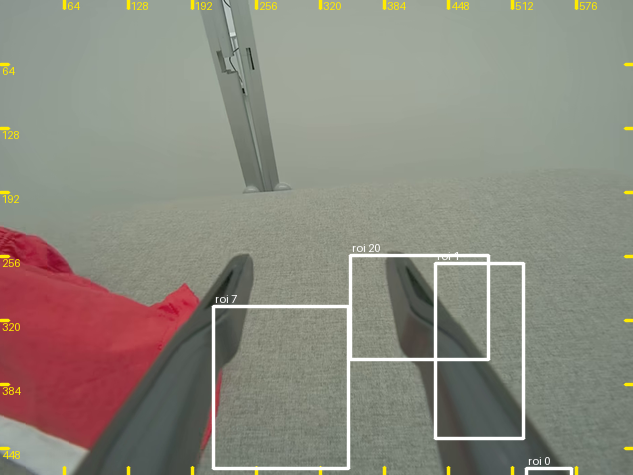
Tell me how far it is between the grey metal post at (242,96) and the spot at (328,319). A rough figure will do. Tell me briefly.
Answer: About 53 centimetres apart.
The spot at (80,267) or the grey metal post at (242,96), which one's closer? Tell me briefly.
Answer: Pretty sure it's the spot at (80,267).
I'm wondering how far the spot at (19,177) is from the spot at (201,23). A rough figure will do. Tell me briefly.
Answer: Estimated: 57 centimetres.
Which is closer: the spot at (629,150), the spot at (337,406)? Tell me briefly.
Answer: Pretty sure it's the spot at (337,406).
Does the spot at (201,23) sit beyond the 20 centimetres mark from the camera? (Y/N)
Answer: Y.
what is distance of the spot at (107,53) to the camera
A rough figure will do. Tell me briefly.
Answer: 58 centimetres.
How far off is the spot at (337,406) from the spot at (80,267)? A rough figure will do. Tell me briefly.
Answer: Roughly 27 centimetres.
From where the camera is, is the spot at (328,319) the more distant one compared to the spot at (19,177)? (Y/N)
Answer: N.
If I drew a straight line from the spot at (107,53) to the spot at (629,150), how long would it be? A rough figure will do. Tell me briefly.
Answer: Best guess: 100 centimetres.
